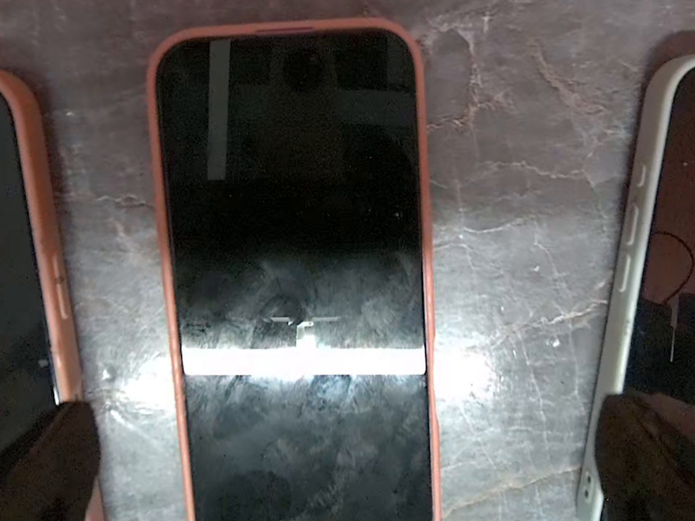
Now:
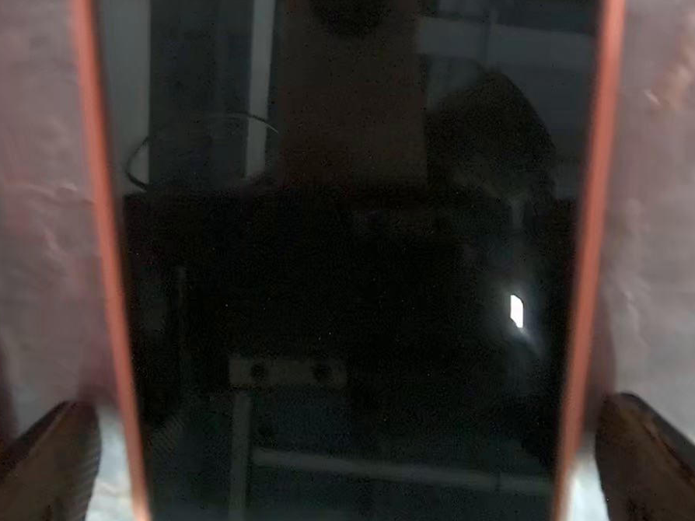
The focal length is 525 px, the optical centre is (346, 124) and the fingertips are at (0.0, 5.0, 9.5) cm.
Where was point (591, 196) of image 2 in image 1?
[429, 177]
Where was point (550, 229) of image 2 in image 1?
[408, 196]
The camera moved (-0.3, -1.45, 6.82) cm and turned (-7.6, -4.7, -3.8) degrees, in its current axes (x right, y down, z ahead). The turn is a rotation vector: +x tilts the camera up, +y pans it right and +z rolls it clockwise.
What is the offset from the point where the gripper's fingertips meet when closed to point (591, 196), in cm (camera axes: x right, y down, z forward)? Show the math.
Match in image 1: (429, 177)
Lens distortion: small
With the camera's turn undone = (429, 177) rotated by (7.6, 4.7, 3.8) degrees = (472, 114)
Shift in x = 472 - 591 = -119 px
Pixels from centre = 472 - 346 = 126 px
Depth = (focal length * move right - pixels from centre * move ahead) / shift = (525 * (-0.3) - 126 * 6.82) / (-119) = (-157.5 - 859.32) / (-119) = -1016.82 / (-119) = 8.5 cm
Right of the camera = (x - centre x) * depth / focal length = (591 - 346) * 8.5 / 525 = 4.0 cm
Down from the camera = (y - centre y) * depth / focal length = (196 - 124) * 8.5 / 525 = 1.2 cm
Offset = (right, down, depth) - fingertips = (4.0, 1.2, 8.5) - (0.0, 5.0, 9.5) = (4.0, -3.8, -1.0) cm
Between the fingers? no
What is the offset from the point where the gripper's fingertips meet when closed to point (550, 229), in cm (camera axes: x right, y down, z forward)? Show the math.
Match in image 1: (408, 196)
Lens distortion: small
With the camera's turn undone = (408, 196) rotated by (7.6, 4.7, 3.8) degrees = (449, 132)
Shift in x = 449 - 550 = -101 px
Pixels from centre = 449 - 346 = 103 px
Depth = (focal length * move right - pixels from centre * move ahead) / shift = (525 * (-0.3) - 103 * 6.82) / (-101) = (-157.5 - 702.46) / (-101) = -859.96 / (-101) = 8.5 cm
Right of the camera = (x - centre x) * depth / focal length = (550 - 346) * 8.5 / 525 = 3.3 cm
Down from the camera = (y - centre y) * depth / focal length = (229 - 124) * 8.5 / 525 = 1.7 cm
Offset = (right, down, depth) - fingertips = (3.3, 1.7, 8.5) - (0.0, 5.0, 9.5) = (3.3, -3.3, -1.0) cm
Between the fingers? no
